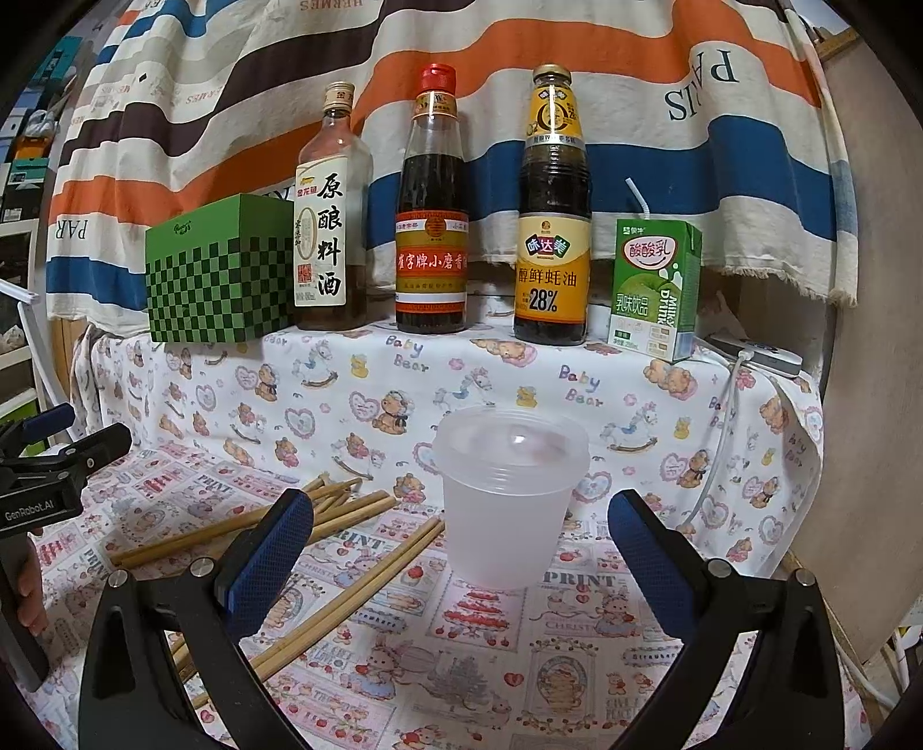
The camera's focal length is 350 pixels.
Which has the lower depth value, the red-capped bottle at (431, 222) or the translucent white cup? Use a full sentence. Of the red-capped bottle at (431, 222) and the translucent white cup, the lower depth value goes to the translucent white cup.
What does the translucent white cup measure across? Use a full sentence. Edge to edge, the translucent white cup spans 7.3 cm.
What's the distance from my viewpoint to the green checkered box? Use a full sentence. From where the picture was taken, the green checkered box is about 24.4 cm away.
